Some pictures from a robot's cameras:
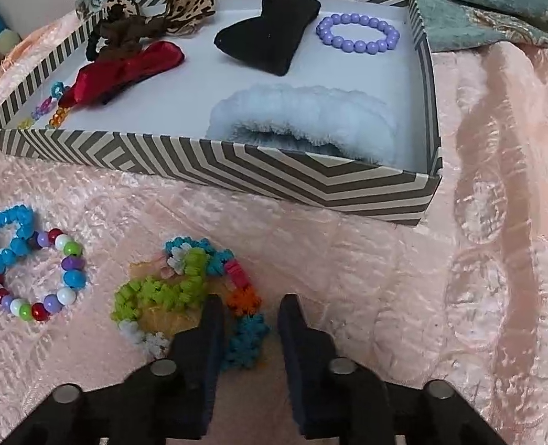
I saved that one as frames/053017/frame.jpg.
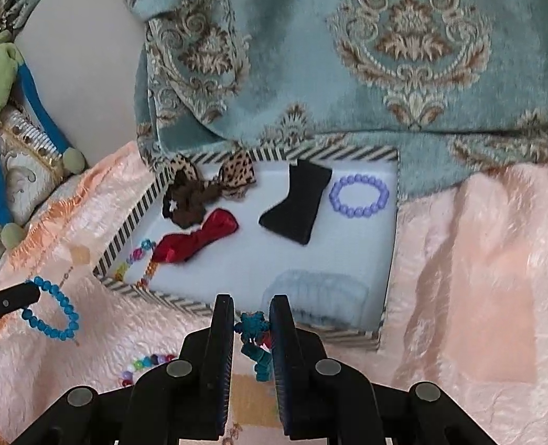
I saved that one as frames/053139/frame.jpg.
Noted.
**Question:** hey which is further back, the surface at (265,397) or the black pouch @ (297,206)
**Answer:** The black pouch @ (297,206)

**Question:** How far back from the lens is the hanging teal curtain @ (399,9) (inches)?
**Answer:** 12.5 inches

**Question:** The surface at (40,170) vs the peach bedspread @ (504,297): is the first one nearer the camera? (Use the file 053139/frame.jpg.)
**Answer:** No

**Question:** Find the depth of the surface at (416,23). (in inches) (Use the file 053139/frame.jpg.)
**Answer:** 12.4 inches

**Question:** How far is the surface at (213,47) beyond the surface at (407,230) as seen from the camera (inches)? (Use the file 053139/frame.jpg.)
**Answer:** 5.5 inches

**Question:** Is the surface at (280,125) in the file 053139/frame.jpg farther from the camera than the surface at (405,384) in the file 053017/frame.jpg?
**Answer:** Yes

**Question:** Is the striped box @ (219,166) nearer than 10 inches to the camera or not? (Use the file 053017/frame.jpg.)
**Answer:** Yes

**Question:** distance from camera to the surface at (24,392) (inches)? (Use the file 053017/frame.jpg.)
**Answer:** 4.0 inches

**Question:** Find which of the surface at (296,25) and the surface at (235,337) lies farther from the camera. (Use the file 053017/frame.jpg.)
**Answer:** The surface at (296,25)

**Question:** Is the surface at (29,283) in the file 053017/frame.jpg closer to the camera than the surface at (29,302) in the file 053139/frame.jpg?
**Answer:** Yes

